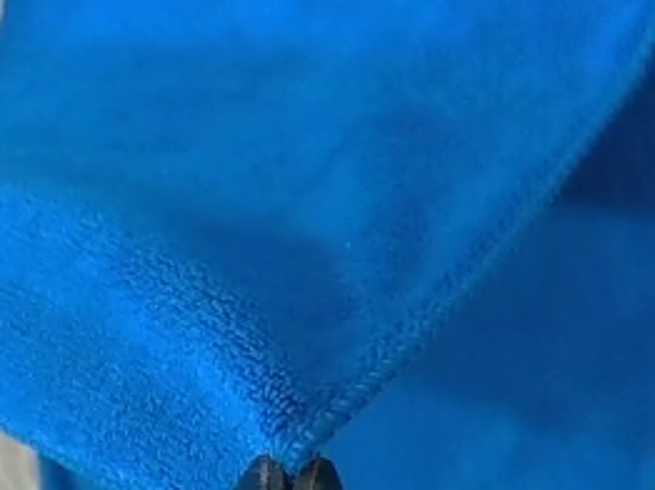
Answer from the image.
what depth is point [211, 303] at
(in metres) 0.171 m
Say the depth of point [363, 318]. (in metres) 0.163 m
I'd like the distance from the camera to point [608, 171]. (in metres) 0.241 m
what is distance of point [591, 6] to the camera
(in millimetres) 238 mm
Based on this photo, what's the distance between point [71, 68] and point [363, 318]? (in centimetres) 22.4 cm
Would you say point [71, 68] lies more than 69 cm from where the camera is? no
